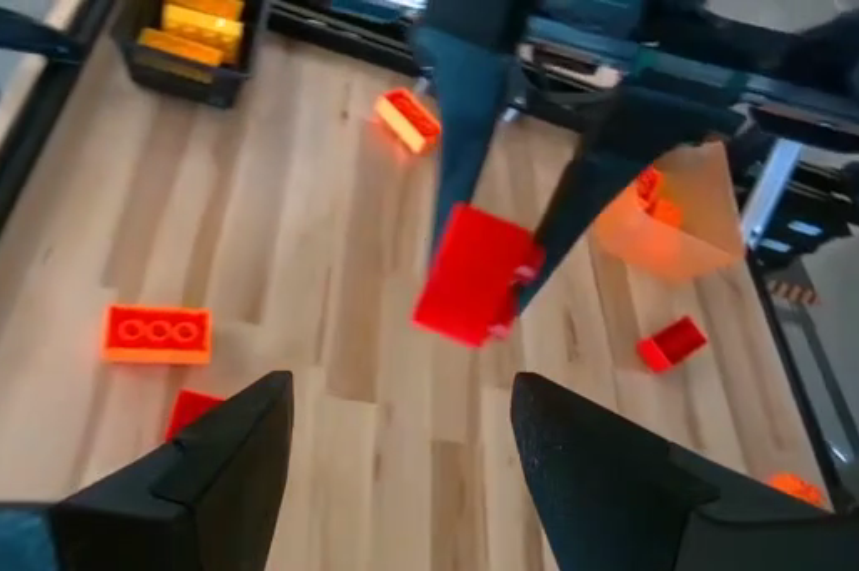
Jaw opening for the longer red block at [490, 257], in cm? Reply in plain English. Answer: Maybe 2.1 cm.
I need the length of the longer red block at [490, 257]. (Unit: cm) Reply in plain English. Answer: Estimated 3.4 cm.
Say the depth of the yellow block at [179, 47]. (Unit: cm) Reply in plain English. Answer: Around 46.7 cm.
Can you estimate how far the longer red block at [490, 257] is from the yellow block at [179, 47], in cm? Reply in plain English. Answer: Straight line: 43.2 cm.
